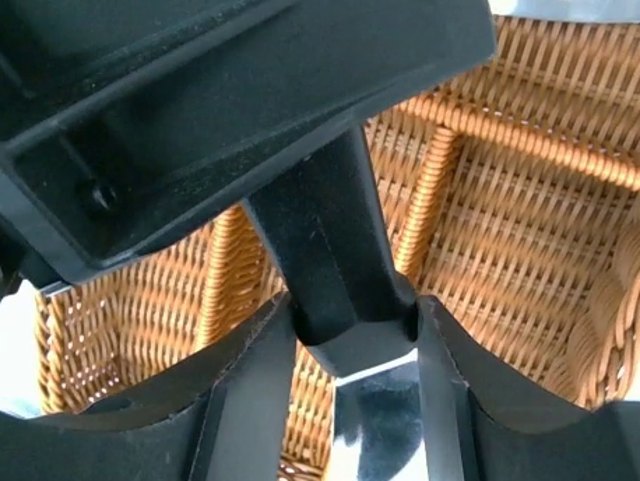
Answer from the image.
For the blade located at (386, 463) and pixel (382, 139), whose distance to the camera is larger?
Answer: Of the two, the blade located at (386, 463) and pixel (382, 139), the farther is pixel (382, 139).
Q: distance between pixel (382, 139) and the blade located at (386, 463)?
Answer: As the crow flies, pixel (382, 139) to the blade located at (386, 463) is 16.2 cm.
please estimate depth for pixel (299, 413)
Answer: The range from the camera to pixel (299, 413) is 34.9 cm.
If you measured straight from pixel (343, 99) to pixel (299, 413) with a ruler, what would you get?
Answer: The 3D distance between pixel (343, 99) and pixel (299, 413) comes to 28.6 cm.
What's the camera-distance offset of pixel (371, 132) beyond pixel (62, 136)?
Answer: The extra depth of pixel (371, 132) over pixel (62, 136) is 17.5 cm.
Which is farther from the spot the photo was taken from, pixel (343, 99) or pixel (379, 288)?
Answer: Between pixel (343, 99) and pixel (379, 288), the object deeper in the scene is pixel (379, 288).
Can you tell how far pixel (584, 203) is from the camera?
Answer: Relative to the camera, pixel (584, 203) sits at a depth of 24.4 cm.
